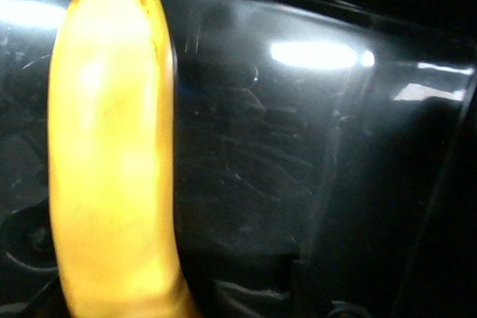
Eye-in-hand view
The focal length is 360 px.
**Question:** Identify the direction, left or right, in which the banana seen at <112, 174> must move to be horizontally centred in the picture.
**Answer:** right

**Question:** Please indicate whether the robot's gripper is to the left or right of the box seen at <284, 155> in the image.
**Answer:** left

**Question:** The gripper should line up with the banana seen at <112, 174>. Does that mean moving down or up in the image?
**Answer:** up

